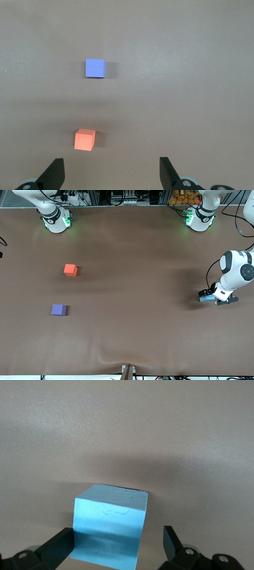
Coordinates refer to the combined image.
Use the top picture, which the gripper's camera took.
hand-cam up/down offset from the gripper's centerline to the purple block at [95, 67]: Up: 5.0 in.
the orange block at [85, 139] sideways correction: Left: 4.8 in.
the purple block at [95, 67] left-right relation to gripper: Left.
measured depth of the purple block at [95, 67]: 21.6 in.
